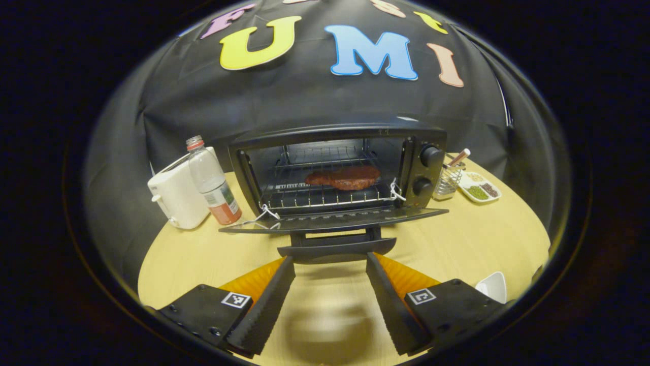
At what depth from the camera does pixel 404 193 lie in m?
0.284

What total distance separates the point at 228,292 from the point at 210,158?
26.8 cm

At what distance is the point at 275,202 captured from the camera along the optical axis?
342 mm

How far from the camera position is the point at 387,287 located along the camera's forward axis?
0.270ft

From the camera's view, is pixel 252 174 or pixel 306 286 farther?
pixel 252 174

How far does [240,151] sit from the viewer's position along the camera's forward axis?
0.222 metres

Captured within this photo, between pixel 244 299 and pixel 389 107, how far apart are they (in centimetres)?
69.1

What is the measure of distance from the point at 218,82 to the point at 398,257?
81.3 cm

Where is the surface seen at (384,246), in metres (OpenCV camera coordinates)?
(0.058, 0.067, 0.142)

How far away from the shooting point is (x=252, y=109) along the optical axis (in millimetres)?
489

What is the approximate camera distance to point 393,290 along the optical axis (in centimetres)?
7.7

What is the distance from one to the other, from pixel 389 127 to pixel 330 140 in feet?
0.293

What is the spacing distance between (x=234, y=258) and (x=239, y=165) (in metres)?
0.204

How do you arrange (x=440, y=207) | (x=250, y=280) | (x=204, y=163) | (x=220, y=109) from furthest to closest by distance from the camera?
(x=220, y=109)
(x=440, y=207)
(x=204, y=163)
(x=250, y=280)

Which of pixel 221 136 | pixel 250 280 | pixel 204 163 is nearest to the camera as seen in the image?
pixel 250 280

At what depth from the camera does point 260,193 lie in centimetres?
28.8

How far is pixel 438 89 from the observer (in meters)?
0.456

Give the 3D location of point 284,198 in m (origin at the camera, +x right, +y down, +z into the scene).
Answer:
(-0.094, 0.029, 0.359)

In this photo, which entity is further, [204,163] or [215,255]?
[215,255]

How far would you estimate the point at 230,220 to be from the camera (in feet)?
0.977

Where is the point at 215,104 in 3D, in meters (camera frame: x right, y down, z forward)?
(-0.430, -0.365, 0.441)

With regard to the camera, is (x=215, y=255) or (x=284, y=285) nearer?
(x=284, y=285)

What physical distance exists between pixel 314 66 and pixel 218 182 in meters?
0.532
